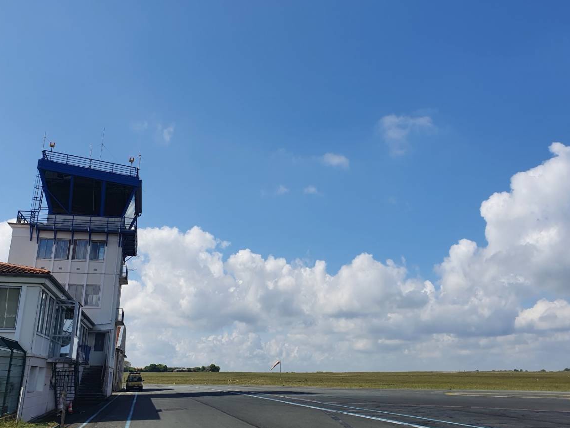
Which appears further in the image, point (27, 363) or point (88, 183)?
point (88, 183)

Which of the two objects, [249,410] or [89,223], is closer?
[249,410]

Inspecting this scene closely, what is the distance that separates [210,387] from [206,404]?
35333 millimetres

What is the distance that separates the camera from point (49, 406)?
78.5 ft

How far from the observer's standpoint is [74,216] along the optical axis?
146 ft

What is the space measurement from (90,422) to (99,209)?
1219 inches

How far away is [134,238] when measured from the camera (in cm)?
4715

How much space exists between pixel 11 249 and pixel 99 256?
299 inches

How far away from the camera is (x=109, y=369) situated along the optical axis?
39.8 m

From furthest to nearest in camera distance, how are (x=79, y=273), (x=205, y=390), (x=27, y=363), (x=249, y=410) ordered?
(x=205, y=390), (x=79, y=273), (x=249, y=410), (x=27, y=363)

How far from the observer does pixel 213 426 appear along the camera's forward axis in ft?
54.1

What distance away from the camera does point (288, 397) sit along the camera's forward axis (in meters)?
33.6

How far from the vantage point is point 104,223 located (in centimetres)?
4477

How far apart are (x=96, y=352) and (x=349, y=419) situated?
30.1 metres

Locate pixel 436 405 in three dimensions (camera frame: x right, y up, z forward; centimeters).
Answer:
(825, -1045, 2628)

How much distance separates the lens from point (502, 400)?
31125mm

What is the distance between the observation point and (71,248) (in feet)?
144

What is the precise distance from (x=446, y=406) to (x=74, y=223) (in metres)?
35.0

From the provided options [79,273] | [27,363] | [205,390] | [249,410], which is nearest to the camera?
[27,363]

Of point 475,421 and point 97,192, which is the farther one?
point 97,192

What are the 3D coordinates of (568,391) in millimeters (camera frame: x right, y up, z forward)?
(28916, -18091, 49182)

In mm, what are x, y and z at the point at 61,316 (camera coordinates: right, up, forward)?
(-12077, -5516, 25767)

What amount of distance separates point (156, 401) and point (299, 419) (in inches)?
640
